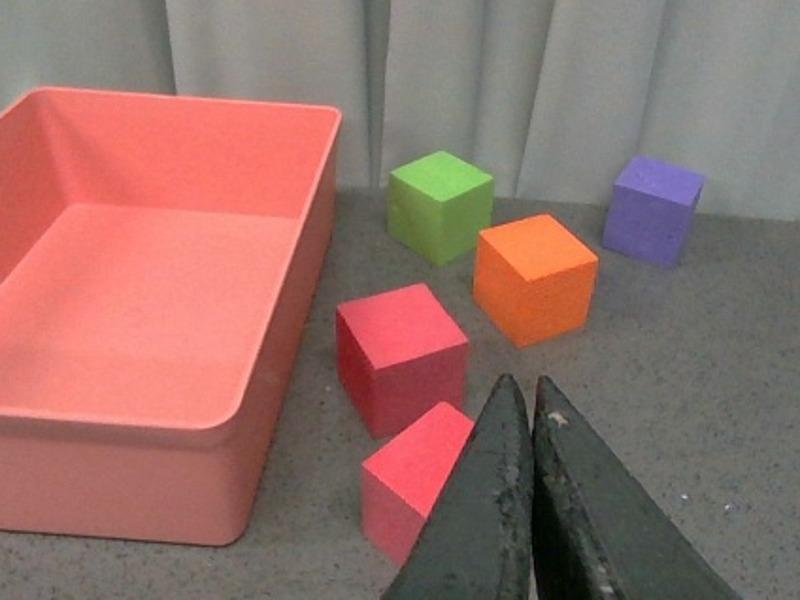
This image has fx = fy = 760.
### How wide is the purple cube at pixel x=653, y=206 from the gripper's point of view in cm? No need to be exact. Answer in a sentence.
For the purple cube at pixel x=653, y=206, the width is 6 centimeters.

